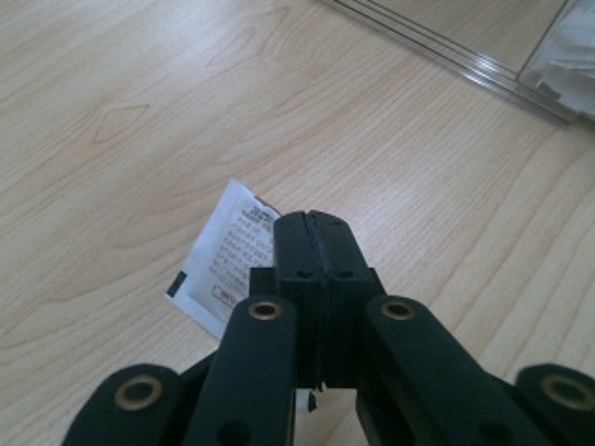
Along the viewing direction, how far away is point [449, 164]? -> about 17.5 cm
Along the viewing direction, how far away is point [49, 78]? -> about 19.4 cm
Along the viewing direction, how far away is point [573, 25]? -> about 16.4 cm
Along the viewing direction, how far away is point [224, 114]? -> about 18.6 cm
